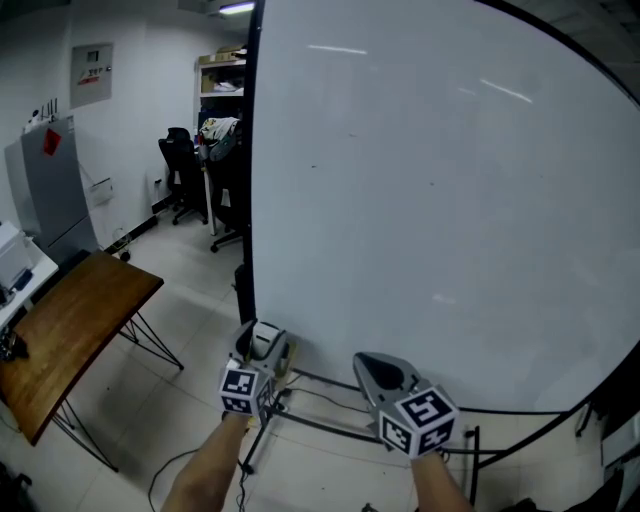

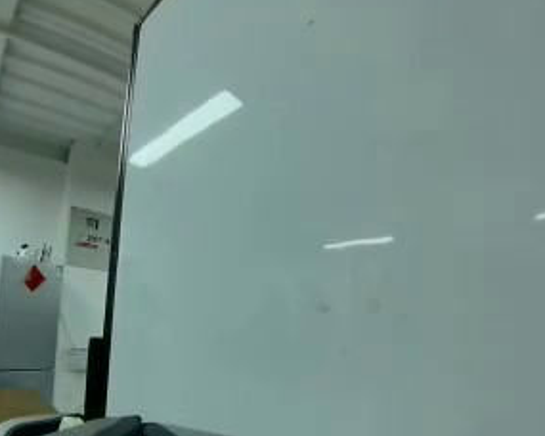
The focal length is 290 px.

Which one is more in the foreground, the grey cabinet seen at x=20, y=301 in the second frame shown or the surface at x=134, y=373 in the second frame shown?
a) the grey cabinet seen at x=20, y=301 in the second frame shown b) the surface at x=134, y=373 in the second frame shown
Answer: b
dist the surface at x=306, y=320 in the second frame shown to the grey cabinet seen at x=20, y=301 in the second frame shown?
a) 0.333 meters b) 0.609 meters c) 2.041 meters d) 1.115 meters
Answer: c
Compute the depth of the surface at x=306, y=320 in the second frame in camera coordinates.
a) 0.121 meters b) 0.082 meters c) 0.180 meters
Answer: c
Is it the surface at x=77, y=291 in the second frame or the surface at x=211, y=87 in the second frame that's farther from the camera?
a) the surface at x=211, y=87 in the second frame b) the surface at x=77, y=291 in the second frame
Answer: b
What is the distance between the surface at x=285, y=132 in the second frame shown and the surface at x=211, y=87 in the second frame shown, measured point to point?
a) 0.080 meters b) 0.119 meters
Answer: b
